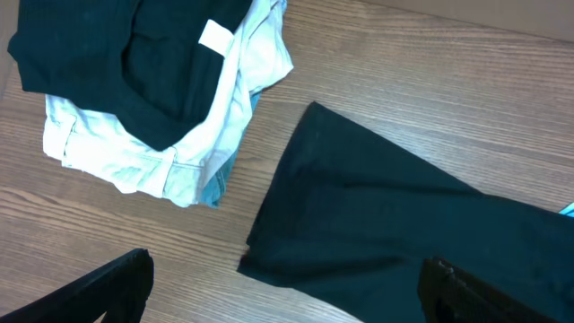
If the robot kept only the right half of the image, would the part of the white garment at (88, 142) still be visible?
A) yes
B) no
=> B)
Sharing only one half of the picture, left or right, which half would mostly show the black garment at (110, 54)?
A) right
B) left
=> B)
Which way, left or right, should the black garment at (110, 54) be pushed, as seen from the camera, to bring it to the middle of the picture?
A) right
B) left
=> A)
